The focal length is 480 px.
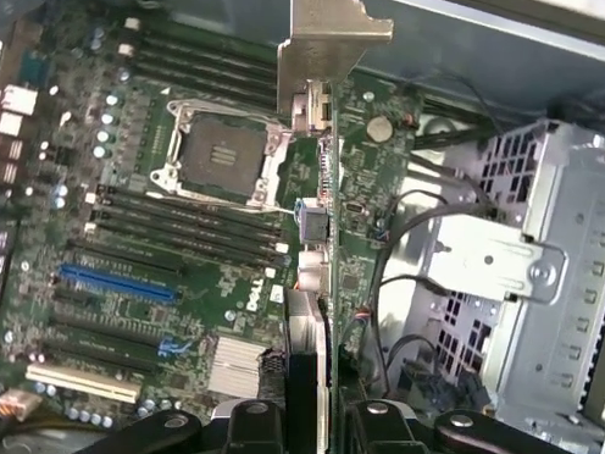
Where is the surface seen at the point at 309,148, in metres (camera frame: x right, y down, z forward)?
(0.005, -0.062, 0.380)

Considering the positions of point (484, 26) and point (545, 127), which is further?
point (545, 127)

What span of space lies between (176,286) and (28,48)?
0.21 meters

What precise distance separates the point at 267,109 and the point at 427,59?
0.12 m

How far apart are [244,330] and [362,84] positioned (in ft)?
0.71

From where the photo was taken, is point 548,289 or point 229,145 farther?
point 229,145

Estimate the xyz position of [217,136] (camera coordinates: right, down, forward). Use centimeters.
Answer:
(-6.6, -7.1, 37.2)

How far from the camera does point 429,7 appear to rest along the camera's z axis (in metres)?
0.23

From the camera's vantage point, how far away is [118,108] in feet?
1.21

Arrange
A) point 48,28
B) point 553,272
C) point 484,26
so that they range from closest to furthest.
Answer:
1. point 484,26
2. point 553,272
3. point 48,28

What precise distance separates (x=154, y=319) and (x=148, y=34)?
22.1 centimetres

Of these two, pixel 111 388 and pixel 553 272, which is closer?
pixel 553 272

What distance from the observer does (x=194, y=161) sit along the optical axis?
1.219ft

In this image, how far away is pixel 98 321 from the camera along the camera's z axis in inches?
14.73

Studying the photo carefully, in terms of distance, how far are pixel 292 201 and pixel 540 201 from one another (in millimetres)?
175

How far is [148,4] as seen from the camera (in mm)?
347

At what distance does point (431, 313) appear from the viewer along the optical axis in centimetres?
40.5

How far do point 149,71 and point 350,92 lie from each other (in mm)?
158

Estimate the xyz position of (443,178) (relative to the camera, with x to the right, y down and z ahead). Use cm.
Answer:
(11.7, -4.0, 40.2)

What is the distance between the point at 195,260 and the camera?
0.38 m

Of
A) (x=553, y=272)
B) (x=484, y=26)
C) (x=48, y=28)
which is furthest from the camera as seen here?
(x=48, y=28)

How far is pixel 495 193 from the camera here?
0.36 metres

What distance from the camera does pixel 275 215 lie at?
37.8 centimetres
